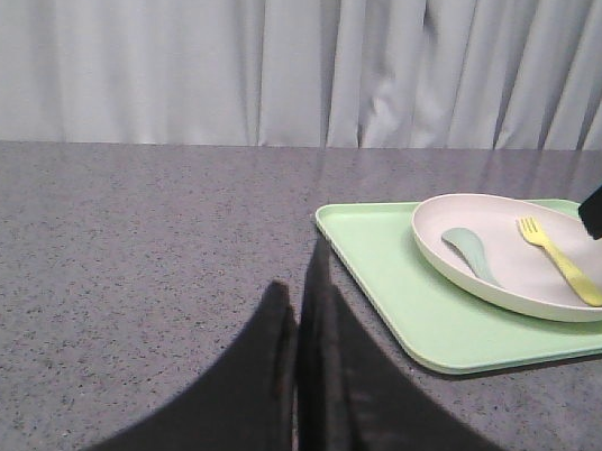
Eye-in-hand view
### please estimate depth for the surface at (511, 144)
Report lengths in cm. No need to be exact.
roughly 95 cm

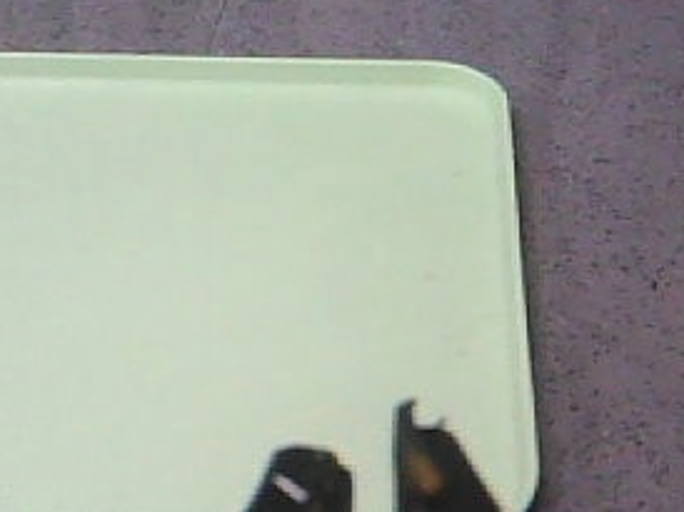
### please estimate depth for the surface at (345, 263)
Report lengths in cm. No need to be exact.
roughly 45 cm

